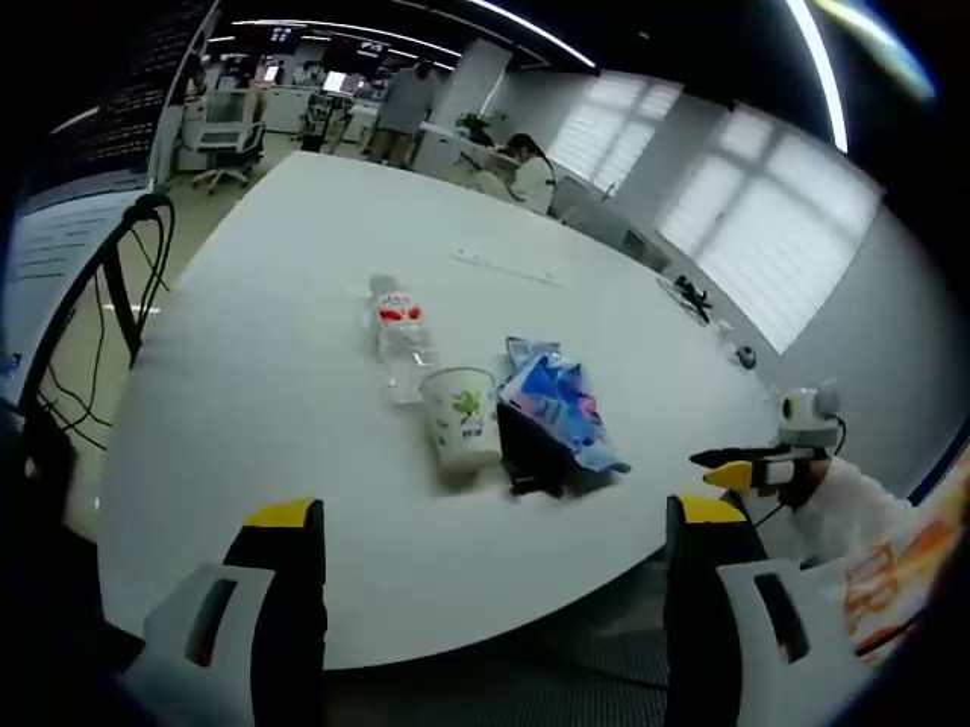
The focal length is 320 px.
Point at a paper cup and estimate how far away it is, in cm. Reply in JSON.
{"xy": [456, 394], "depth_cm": 27.8}
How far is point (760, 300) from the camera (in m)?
1.861
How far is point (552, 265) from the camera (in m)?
0.829
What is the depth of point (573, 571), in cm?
26.0
